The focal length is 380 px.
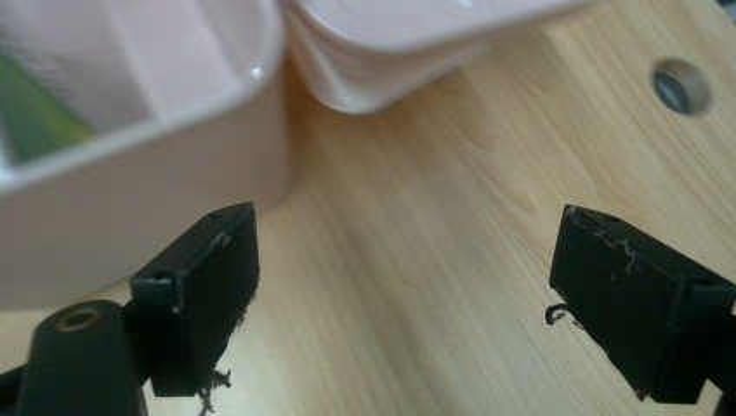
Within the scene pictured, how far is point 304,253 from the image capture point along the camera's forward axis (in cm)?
21.6

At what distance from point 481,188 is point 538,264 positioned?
59mm

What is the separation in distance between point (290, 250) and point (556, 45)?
24.2 centimetres

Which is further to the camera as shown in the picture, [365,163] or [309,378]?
[365,163]

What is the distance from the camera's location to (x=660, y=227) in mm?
252

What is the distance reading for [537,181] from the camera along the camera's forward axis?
0.813ft

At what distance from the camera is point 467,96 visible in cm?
25.7

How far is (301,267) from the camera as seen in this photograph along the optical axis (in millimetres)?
214

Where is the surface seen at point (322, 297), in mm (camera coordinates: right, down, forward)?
(-25, 50, 211)

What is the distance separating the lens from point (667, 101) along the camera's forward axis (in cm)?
28.0

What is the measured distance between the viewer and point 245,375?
0.196 m

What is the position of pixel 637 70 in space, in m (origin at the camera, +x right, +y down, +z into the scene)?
(0.205, -0.104, 0.283)

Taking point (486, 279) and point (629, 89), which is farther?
point (629, 89)

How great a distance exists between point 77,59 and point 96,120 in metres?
0.042

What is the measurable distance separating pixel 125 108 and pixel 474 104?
219mm

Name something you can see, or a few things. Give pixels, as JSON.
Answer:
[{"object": "box wall", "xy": [113, 208]}]

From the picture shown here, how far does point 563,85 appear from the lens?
0.885 ft
